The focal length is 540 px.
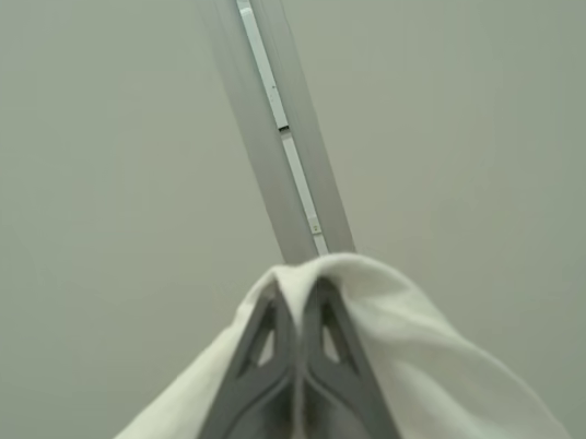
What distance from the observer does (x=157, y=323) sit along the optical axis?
0.65 m

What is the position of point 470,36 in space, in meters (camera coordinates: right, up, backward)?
(0.164, 0.168, -0.512)

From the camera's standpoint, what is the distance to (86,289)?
2.187 ft

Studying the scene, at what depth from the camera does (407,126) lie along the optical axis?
21.37 inches

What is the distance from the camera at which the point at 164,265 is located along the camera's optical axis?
0.63 m

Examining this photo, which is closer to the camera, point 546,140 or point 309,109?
point 546,140

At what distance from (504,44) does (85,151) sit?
1.515 feet

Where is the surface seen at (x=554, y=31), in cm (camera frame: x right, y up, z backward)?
(23.2, 16.7, -49.3)

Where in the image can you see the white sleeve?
(456, 406)

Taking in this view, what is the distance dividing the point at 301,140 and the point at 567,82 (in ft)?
0.83

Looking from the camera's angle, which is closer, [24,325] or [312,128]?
[312,128]

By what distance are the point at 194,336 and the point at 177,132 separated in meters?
0.24

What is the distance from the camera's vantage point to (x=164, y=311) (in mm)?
644

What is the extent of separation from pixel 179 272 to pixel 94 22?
295 millimetres

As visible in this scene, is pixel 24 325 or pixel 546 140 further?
pixel 24 325

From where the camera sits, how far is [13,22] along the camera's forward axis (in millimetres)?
630

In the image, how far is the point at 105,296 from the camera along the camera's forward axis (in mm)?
661

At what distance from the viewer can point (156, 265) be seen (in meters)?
0.64
